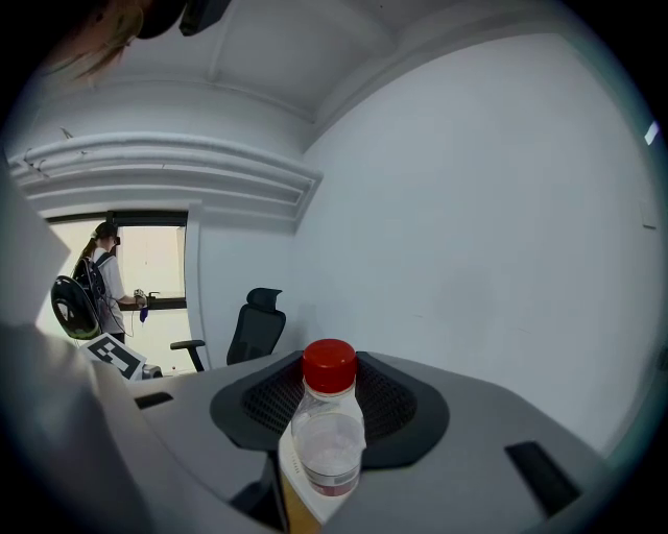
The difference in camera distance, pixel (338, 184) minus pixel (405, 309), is 346 mm.
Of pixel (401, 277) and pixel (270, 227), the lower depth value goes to pixel (401, 277).
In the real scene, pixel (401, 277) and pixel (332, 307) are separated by 594 mm, point to point.
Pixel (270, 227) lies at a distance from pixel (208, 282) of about 775 mm.
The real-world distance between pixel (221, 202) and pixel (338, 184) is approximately 1052 mm.
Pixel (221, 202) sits 1180 mm from the camera.
